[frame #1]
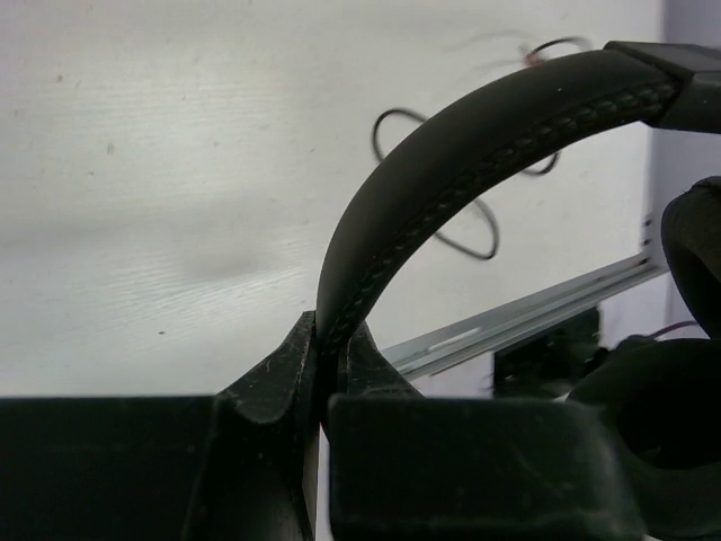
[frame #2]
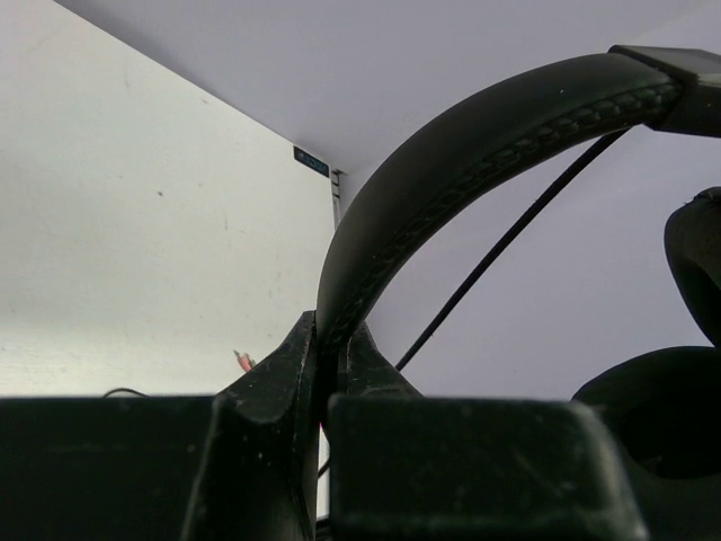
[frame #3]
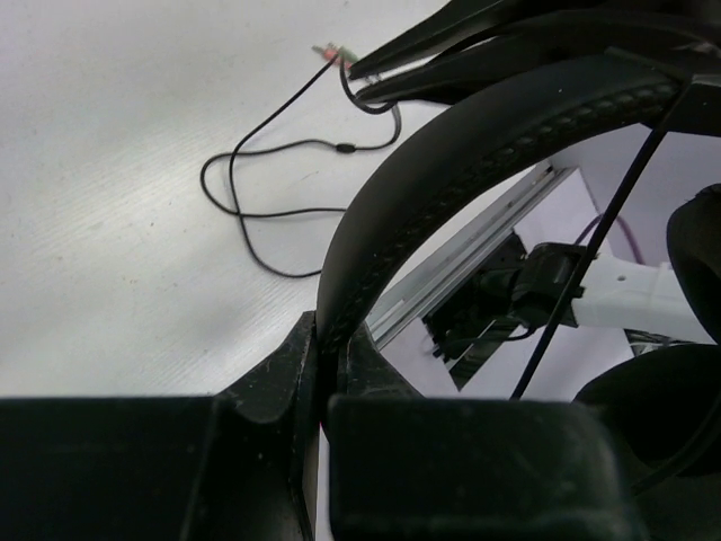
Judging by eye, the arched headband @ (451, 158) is 3.4 inches from the camera.
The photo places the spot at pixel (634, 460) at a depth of 6.4 inches.
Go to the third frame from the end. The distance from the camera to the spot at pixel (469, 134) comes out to 3.4 inches.
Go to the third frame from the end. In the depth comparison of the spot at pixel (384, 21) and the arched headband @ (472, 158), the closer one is the arched headband @ (472, 158).
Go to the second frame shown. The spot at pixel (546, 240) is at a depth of 29.3 inches.
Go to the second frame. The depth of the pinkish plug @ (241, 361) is 25.7 inches.
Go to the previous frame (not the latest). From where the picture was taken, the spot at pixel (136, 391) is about 20.5 inches away.
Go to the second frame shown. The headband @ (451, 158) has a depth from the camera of 3.5 inches.
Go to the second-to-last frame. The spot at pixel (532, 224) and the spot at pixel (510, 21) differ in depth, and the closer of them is the spot at pixel (510, 21).
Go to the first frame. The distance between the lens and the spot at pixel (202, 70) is 11.6 inches.
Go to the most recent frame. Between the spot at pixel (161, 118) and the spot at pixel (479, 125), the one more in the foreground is the spot at pixel (479, 125).
